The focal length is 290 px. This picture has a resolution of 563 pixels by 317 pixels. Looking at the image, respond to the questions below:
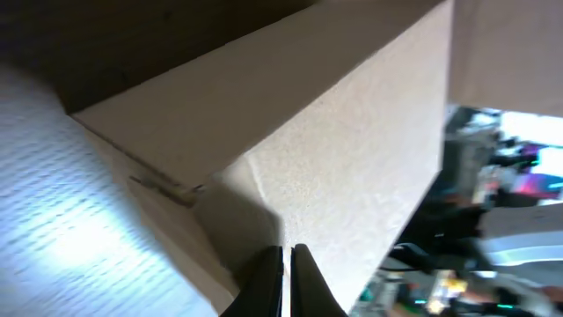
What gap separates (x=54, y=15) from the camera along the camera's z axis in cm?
11.4

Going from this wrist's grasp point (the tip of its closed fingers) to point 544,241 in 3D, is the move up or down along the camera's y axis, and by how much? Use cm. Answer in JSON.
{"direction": "down", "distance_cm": 6.4}

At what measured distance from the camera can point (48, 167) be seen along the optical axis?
12.5cm

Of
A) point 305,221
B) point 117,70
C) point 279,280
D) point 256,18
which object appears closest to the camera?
point 279,280

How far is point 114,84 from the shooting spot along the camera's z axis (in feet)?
0.45

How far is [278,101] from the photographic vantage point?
0.10m

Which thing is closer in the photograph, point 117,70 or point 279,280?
point 279,280

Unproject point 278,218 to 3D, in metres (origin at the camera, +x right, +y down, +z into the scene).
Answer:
(-0.002, 0.020, 0.097)

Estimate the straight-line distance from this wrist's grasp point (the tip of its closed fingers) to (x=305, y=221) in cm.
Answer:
1.9

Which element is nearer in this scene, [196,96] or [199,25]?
[196,96]

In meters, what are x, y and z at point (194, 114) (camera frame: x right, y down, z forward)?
(-0.032, -0.016, 0.103)

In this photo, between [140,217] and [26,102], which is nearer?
[26,102]

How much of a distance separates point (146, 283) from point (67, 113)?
0.11 m

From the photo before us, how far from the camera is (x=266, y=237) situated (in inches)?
3.73

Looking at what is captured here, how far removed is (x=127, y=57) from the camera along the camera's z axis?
13.9 cm

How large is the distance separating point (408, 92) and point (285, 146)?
0.280ft

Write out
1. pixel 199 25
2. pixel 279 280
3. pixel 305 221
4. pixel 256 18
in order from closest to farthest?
pixel 279 280 < pixel 305 221 < pixel 199 25 < pixel 256 18

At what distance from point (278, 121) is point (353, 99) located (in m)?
0.04

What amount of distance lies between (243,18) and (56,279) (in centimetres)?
17.9

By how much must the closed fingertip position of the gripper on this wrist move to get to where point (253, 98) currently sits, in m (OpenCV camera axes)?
(-0.010, -0.056, 0.010)

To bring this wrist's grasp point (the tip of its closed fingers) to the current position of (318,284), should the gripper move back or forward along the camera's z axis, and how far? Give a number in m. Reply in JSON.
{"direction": "back", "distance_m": 0.028}

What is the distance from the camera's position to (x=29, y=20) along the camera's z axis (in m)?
0.11

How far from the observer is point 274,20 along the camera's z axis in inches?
8.05

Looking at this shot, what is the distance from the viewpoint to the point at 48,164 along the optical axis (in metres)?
0.12

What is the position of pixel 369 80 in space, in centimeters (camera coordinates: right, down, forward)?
(3.5, -3.2, 11.6)

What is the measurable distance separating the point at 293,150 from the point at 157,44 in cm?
10.4

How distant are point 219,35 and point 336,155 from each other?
0.373 feet
